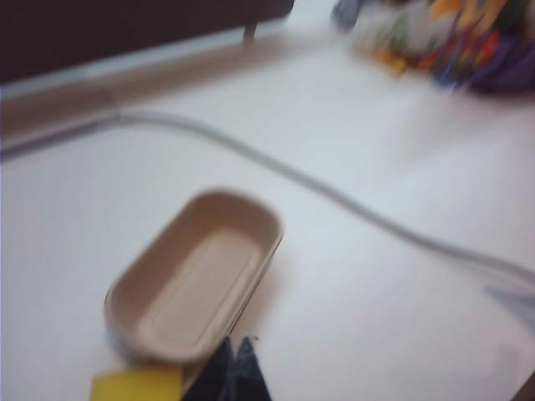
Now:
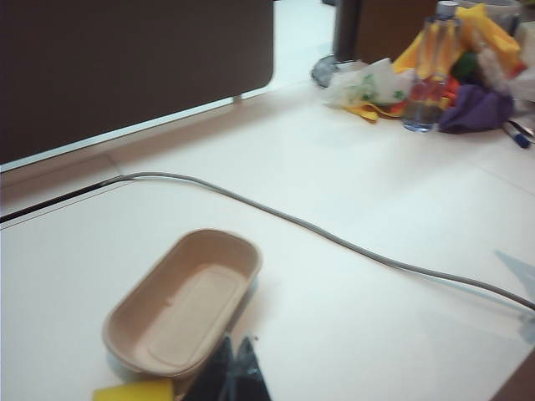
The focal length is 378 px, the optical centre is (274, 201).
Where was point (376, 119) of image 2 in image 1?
[403, 71]
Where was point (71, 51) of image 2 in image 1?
out of view
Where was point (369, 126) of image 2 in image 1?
[396, 79]
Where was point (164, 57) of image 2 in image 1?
out of view
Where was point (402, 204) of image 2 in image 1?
[431, 171]
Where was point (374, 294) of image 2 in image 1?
[400, 273]
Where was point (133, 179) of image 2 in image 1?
[133, 120]
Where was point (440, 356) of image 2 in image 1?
[469, 345]
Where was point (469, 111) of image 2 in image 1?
[508, 70]
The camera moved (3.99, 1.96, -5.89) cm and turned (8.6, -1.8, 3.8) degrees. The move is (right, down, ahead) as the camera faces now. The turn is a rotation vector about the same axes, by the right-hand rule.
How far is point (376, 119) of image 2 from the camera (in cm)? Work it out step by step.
Same point in image 1: (403, 71)
Lens distortion: small
Corrected for the turn = (403, 71) rotated by (-8.6, 1.8, -3.8) degrees = (404, 122)
Disparity in x = 404 - 376 = 28 px
Pixels from centre = 404 - 274 = 130 px
Depth = (focal length * move right - pixels from centre * move ahead) / disparity = (378 * 3.99 - 130 * (-5.89)) / 28 = (1508.22 - (-765.7)) / 28 = 2273.92 / 28 = 81.2 cm
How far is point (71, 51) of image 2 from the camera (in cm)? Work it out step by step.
Same point in image 1: out of view, so can't triangulate
Estimated depth ~ 59.5 cm
